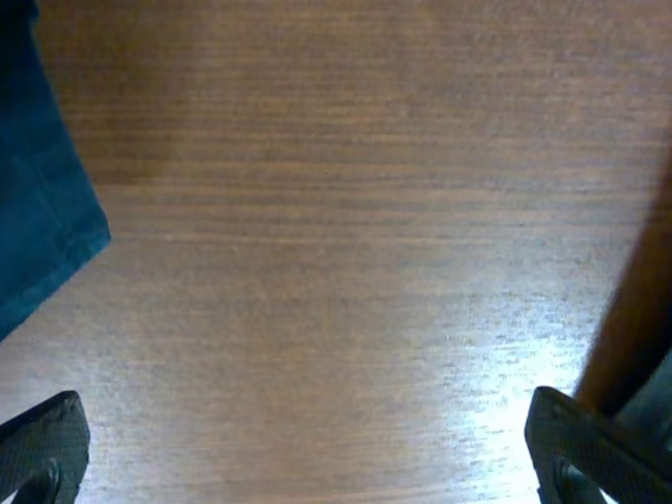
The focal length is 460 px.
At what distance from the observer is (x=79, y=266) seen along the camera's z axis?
0.483 feet

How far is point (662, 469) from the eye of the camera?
6.4cm

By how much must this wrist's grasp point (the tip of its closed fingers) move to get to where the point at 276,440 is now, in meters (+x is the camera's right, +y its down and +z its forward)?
(-0.023, 0.059, 0.127)

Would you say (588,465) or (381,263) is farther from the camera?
(381,263)

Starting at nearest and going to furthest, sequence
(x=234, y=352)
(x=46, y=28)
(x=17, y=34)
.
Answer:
1. (x=17, y=34)
2. (x=46, y=28)
3. (x=234, y=352)

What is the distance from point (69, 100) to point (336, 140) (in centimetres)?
10.2

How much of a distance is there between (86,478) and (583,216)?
0.27m

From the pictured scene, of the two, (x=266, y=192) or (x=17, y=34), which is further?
(x=266, y=192)

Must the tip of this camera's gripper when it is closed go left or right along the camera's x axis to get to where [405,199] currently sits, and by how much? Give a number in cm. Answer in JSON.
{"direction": "right", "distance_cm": 3.5}

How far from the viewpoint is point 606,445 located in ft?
0.24

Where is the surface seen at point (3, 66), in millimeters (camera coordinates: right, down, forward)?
(-82, -46, 106)

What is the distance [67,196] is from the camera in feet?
0.42

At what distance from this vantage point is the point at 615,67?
0.595 ft

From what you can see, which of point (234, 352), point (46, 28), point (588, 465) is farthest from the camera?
point (234, 352)

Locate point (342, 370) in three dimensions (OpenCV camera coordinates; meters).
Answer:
(0.003, 0.055, 0.213)

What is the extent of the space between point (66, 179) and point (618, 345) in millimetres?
243

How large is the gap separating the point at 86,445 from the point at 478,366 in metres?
0.18

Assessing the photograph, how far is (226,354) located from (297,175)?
3.45 inches

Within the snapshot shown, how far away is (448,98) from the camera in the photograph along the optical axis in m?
0.18

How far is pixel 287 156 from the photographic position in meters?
0.18

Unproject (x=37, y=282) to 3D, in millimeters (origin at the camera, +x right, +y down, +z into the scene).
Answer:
(-94, 9, 137)

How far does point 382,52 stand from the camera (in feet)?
0.56

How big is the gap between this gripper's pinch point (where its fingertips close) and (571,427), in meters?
0.05

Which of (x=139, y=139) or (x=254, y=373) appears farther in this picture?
(x=254, y=373)

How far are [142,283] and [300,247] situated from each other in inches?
2.73

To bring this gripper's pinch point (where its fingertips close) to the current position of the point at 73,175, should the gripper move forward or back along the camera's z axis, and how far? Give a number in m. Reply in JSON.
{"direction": "forward", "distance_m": 0.032}

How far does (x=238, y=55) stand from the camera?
0.17 metres
